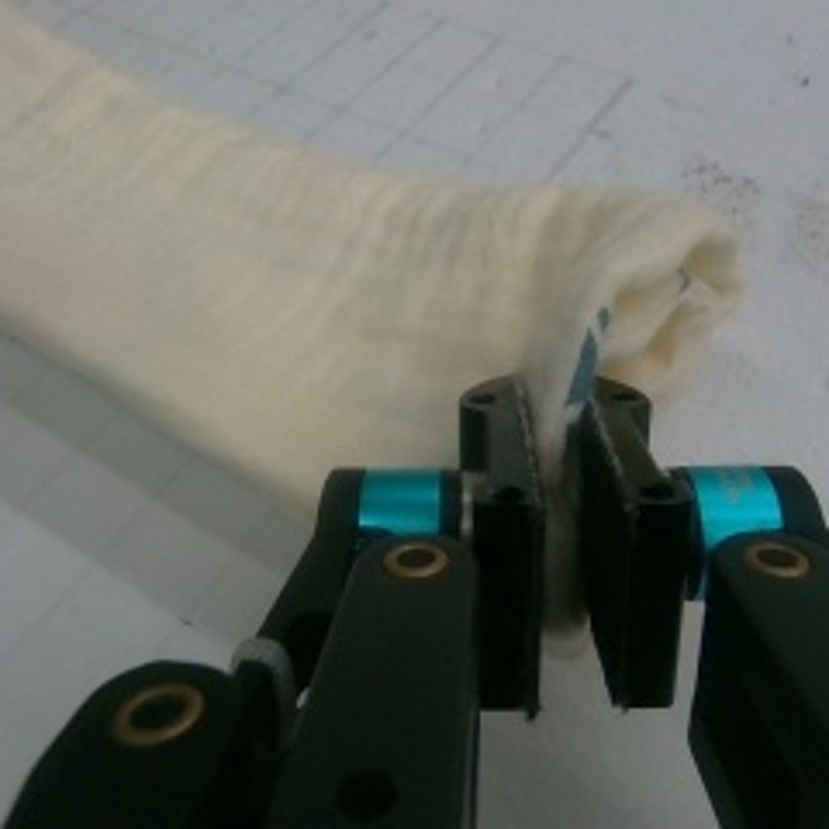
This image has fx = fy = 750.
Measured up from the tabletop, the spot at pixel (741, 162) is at 0.0 in.
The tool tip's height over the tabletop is 0.8 in.
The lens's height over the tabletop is 4.6 in.
